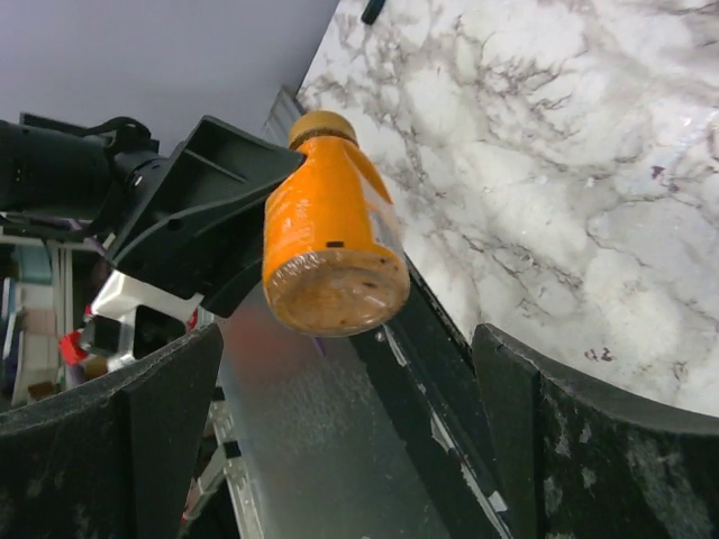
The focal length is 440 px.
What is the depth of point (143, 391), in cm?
9.6
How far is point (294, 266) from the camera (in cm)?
17.0
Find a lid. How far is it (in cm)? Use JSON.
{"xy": [318, 120], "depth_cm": 23.6}
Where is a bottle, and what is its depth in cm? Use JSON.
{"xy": [335, 274], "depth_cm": 17.3}
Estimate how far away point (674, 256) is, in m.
0.295
